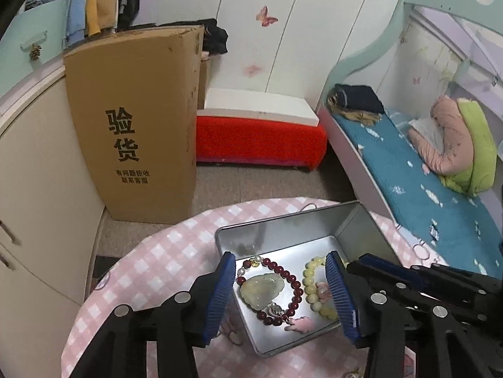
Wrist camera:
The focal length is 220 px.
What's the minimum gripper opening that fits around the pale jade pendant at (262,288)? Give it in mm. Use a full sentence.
For the pale jade pendant at (262,288), the width is 29 mm.
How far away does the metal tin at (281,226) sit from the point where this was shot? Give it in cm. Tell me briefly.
The depth of the metal tin at (281,226) is 18.4 cm.
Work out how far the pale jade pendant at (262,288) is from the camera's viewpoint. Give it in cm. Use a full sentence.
From where the picture was taken, the pale jade pendant at (262,288) is about 18.6 cm away.
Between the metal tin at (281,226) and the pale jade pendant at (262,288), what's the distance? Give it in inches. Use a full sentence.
Taking depth into account, the metal tin at (281,226) and the pale jade pendant at (262,288) are 2.4 in apart.
